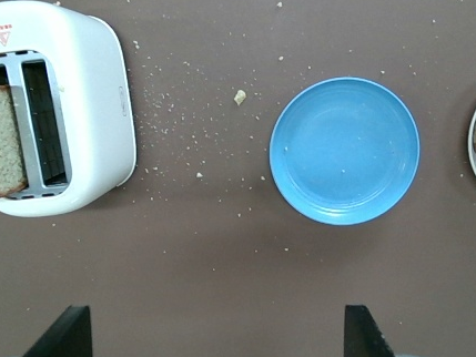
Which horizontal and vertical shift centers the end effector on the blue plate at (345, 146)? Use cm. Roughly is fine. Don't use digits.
Fourteen centimetres to the right, three centimetres up.

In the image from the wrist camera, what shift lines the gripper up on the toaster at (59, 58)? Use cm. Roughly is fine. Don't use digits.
Seventeen centimetres to the left, thirteen centimetres up.

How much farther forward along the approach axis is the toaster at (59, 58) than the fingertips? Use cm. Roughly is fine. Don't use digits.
Twenty-seven centimetres.

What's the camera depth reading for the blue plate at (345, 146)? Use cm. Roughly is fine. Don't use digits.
Fifty-eight centimetres.

